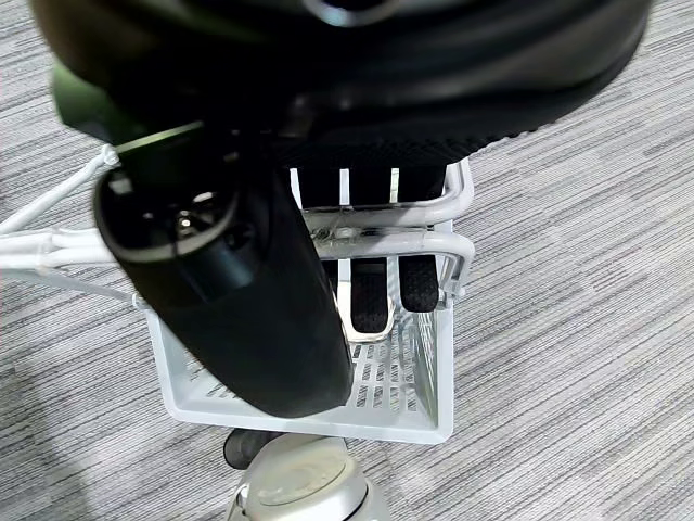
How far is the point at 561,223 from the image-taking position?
2.144 ft

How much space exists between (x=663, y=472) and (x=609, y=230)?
17.54 inches

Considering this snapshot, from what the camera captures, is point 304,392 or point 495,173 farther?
point 495,173

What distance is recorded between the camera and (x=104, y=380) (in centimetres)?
52.6

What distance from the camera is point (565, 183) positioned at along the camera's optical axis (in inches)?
26.61

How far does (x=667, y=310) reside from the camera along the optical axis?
0.626 meters

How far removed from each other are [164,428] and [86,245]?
0.491m

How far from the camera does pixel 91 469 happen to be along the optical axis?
49.6 centimetres

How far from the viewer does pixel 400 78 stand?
4.7 centimetres

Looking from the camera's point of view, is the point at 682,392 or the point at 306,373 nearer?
the point at 306,373

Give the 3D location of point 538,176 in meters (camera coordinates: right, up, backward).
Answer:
(0.397, 0.196, -0.675)

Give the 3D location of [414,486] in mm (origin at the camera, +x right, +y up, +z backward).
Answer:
(111, -346, -526)

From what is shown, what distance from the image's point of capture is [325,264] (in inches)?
4.71

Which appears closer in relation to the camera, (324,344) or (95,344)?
(324,344)

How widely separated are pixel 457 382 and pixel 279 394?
563 millimetres

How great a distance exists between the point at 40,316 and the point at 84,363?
0.364 ft

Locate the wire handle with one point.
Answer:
[369, 244]

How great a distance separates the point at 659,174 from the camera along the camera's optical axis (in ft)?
2.300
